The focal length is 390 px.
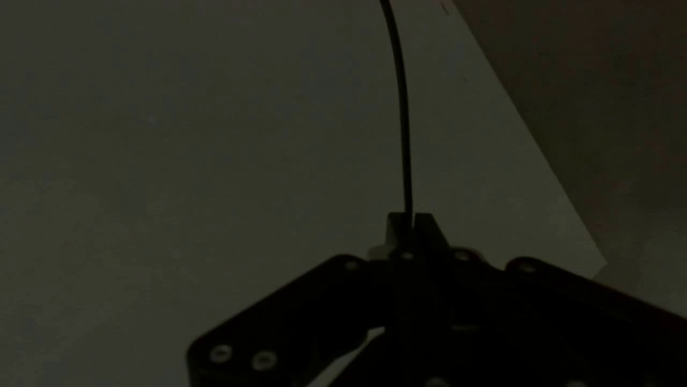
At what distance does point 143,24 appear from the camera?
16.0 cm

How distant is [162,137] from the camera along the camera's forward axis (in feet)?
0.56

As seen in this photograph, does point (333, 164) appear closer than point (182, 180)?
No

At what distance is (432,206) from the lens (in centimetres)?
24.3

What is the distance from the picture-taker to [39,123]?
0.496 ft

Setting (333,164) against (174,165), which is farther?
(333,164)

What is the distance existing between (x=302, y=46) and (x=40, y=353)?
174mm

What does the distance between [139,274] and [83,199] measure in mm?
39

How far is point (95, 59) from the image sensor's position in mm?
154

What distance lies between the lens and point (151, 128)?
0.552 ft

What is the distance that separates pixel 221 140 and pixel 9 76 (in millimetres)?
78

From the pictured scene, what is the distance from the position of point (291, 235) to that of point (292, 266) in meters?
0.02

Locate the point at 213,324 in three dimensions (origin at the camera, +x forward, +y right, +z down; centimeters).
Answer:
(19.5, -6.5, 6.4)

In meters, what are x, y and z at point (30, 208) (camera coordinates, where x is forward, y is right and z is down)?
(0.155, -0.124, 0.005)

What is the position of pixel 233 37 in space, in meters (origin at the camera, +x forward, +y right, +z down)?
(0.174, -0.049, -0.070)

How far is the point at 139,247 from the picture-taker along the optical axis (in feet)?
0.56

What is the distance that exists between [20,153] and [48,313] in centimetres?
6.6

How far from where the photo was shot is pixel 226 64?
0.573 feet

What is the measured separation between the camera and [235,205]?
18.8 cm

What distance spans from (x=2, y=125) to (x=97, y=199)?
0.04 metres

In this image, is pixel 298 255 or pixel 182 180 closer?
pixel 182 180
